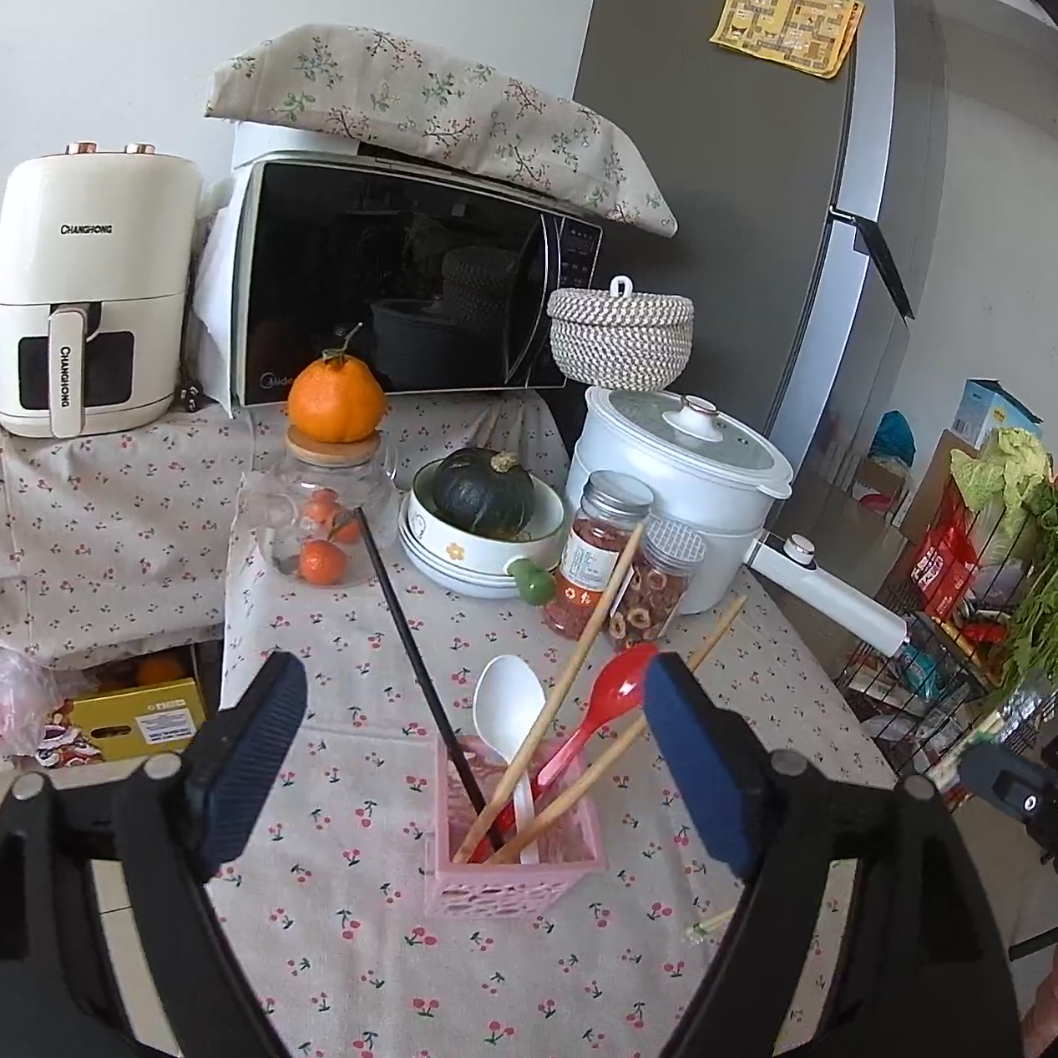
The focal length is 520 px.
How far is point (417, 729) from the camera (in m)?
0.345
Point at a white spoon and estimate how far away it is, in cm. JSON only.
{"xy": [510, 711], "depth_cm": 23.5}
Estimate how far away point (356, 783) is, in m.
0.296
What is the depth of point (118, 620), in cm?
46.8
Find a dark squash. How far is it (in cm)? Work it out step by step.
Position in the image: (483, 502)
Edge pixels: (431, 480), (534, 503)
Size in the image = √((534 − 431)² + (503 − 480)²) = 106 px
Physical size ≈ 9.7 cm
Distance = focal length × physical size ÷ size in the image = 520 × 9.7 ÷ 106 = 47.6 cm
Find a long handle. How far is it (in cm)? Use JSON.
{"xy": [832, 596], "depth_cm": 42.1}
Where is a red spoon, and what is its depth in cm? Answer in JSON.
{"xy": [609, 694], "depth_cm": 24.2}
